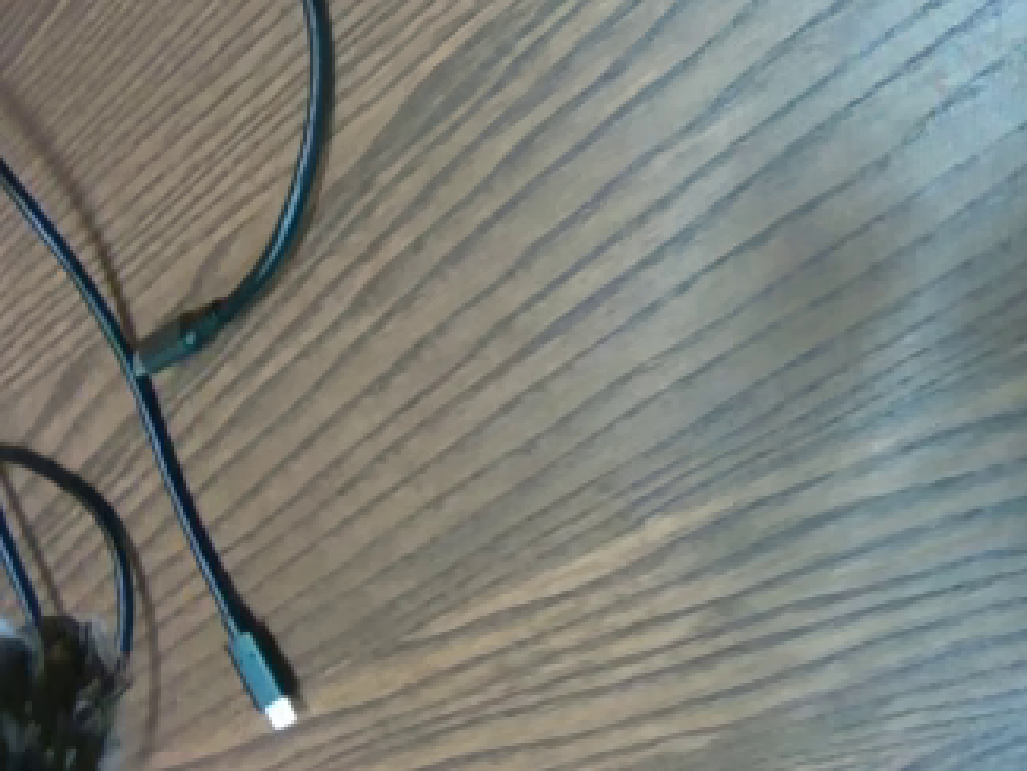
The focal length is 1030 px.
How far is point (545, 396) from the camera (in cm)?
25.1
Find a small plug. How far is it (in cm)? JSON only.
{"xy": [263, 671], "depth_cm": 30.2}
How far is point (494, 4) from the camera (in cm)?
23.6
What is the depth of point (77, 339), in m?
0.311
